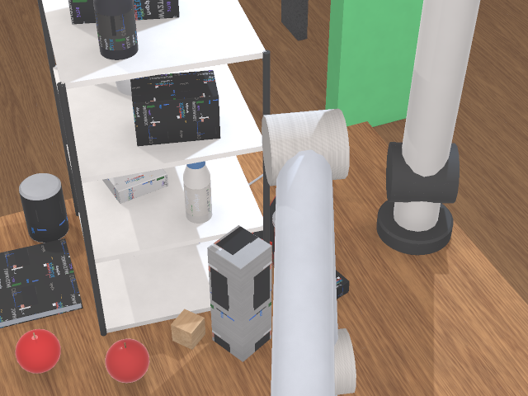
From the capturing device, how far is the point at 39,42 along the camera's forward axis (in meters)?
3.726

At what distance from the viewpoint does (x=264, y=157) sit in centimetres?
120.5

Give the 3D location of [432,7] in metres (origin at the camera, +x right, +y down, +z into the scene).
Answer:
(0.242, -0.273, 1.330)

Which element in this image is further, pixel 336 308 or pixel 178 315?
pixel 178 315

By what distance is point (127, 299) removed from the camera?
157.0 cm

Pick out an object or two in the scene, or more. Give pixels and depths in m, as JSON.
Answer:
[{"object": "bottle", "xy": [197, 192], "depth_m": 1.435}, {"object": "can", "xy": [44, 207], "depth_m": 1.631}]

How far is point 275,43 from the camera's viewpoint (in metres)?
3.718

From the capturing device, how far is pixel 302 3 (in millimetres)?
3624

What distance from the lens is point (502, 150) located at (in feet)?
10.427

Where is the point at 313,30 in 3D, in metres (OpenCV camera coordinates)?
(0.201, -0.686, 3.796)

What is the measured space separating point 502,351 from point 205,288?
1.646 feet

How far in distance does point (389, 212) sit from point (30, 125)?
193.5 cm

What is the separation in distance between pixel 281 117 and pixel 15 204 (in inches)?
78.66

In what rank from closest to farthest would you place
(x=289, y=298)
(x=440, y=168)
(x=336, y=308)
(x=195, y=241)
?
1. (x=289, y=298)
2. (x=336, y=308)
3. (x=195, y=241)
4. (x=440, y=168)

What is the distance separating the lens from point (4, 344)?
1.507 metres

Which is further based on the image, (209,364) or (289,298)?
(209,364)

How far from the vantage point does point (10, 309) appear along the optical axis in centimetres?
154.5

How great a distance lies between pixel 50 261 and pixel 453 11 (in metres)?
0.810
